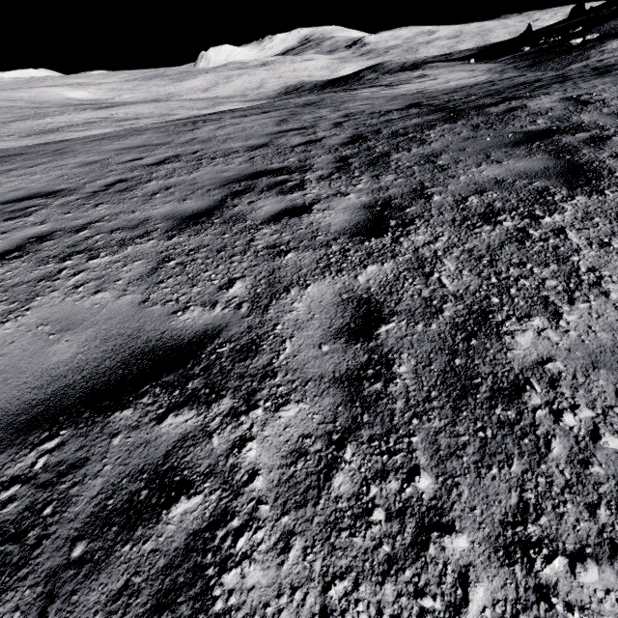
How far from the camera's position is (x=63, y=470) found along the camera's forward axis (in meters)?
1.38

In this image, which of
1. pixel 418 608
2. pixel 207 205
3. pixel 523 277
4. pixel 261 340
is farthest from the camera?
pixel 207 205

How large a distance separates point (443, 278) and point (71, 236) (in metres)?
4.14

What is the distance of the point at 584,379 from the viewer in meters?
1.42

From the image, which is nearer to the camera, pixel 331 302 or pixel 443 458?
pixel 443 458

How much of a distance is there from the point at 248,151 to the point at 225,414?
6492 mm

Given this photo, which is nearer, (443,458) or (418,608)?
(418,608)

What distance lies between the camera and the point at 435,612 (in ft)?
2.99

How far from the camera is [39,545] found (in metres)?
1.16

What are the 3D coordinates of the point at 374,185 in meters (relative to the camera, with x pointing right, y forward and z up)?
(0.82, 3.89, 1.55)

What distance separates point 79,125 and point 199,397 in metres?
64.6

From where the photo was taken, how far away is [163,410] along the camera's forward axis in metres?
1.57

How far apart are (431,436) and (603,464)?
595 millimetres

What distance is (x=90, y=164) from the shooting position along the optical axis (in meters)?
7.24

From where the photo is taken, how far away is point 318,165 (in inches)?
198

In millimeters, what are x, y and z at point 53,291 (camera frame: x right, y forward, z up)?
(-2208, 2672, 154)

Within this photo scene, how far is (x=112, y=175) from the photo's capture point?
20.2 ft

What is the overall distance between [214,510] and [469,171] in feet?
13.8

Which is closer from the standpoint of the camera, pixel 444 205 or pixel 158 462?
pixel 158 462

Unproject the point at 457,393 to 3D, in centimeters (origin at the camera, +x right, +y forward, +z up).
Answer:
(70, 146, -40)

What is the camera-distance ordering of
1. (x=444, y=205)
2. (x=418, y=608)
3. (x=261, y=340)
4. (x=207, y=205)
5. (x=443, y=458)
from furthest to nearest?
(x=207, y=205), (x=444, y=205), (x=261, y=340), (x=443, y=458), (x=418, y=608)

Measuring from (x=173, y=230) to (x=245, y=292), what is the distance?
68.4 inches

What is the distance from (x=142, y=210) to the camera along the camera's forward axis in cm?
421
